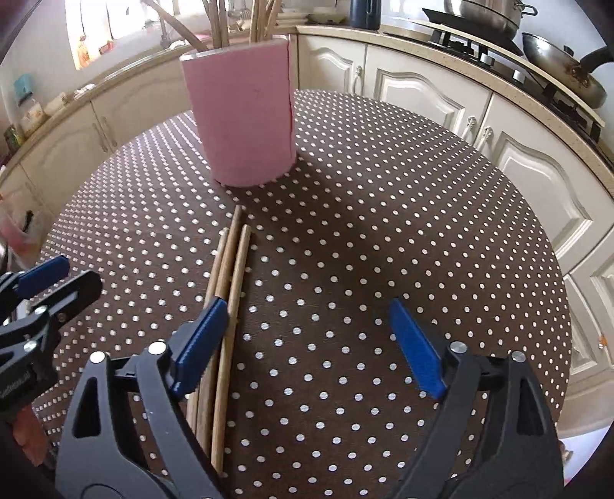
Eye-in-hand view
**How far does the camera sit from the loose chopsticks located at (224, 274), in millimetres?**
The loose chopsticks located at (224, 274) sits about 133 mm away.

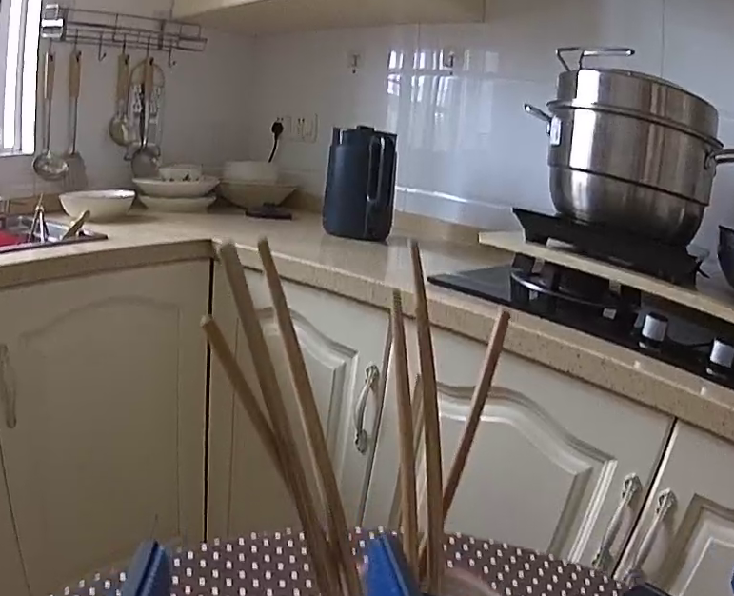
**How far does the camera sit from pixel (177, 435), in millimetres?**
Pixel (177, 435) sits about 1080 mm away.

